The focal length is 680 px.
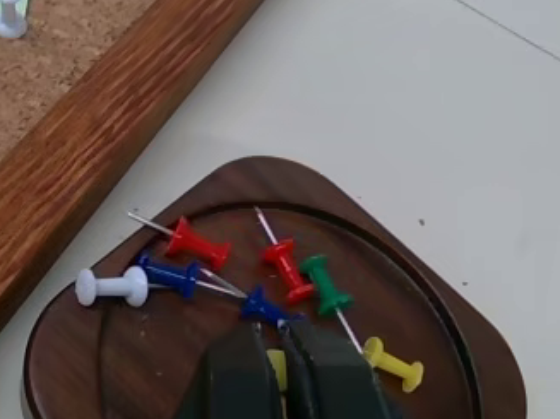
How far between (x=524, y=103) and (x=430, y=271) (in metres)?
0.10

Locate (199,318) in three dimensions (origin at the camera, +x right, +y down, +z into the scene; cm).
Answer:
(-1.6, 2.2, 13.5)

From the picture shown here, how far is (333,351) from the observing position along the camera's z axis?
82mm

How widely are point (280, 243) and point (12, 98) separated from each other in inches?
2.63

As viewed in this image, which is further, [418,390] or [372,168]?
[372,168]

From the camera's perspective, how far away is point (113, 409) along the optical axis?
4.63 inches

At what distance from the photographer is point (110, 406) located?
11.8 cm

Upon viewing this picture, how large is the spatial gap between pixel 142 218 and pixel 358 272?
5.2cm

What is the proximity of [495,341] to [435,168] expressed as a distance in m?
0.06

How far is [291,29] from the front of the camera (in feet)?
0.70

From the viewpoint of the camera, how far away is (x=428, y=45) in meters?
0.24

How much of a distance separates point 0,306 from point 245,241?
0.06m

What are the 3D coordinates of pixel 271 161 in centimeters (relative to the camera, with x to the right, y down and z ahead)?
(-0.2, -1.1, 16.4)

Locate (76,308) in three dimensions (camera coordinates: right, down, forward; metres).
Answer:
(-0.039, 0.019, 0.124)

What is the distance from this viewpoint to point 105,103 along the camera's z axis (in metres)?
0.15

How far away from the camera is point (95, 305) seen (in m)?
0.13

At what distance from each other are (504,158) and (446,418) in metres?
0.10

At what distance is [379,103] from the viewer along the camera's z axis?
0.689ft

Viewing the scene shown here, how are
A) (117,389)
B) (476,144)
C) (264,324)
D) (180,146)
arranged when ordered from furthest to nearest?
(476,144)
(180,146)
(264,324)
(117,389)

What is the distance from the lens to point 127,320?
5.02 inches

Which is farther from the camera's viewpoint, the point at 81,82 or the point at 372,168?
the point at 372,168

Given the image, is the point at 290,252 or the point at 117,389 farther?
the point at 290,252

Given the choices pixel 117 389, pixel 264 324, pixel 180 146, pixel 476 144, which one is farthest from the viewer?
pixel 476 144
